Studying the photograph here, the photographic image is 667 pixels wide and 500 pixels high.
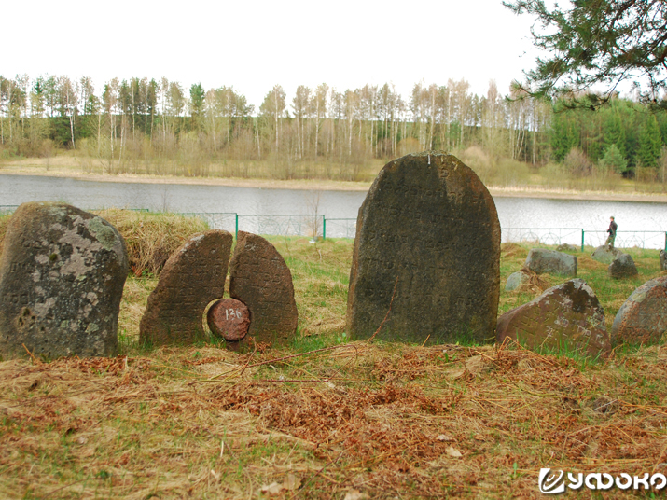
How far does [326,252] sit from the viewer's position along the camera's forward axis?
42.2 ft

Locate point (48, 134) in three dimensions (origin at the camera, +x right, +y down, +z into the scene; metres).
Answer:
(-30.45, -12.34, 52.30)

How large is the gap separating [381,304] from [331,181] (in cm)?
3814

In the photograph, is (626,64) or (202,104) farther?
(202,104)

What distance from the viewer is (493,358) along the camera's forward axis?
15.4 ft

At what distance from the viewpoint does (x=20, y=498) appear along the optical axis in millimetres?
2382

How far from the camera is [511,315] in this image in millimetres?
5545

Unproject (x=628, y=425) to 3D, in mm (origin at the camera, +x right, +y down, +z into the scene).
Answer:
(2037, 1215, 3481)

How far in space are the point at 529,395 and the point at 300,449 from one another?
2.04 meters

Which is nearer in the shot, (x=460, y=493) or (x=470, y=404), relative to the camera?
(x=460, y=493)

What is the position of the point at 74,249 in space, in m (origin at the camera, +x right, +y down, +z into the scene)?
(-2.25, 0.00, 4.24)

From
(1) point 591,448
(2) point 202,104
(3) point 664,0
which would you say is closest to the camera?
(1) point 591,448

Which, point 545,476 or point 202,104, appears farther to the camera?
point 202,104

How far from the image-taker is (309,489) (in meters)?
2.61

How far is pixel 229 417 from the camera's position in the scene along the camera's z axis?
133 inches

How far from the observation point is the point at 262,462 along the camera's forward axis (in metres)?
2.85

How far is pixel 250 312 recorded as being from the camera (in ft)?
17.3

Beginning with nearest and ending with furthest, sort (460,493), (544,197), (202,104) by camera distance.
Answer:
(460,493) → (544,197) → (202,104)

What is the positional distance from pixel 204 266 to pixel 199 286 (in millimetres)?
218

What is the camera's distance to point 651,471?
2900 millimetres

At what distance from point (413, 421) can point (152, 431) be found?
5.73ft

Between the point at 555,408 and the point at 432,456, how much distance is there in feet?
4.35

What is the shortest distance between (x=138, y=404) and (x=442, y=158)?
12.9 ft
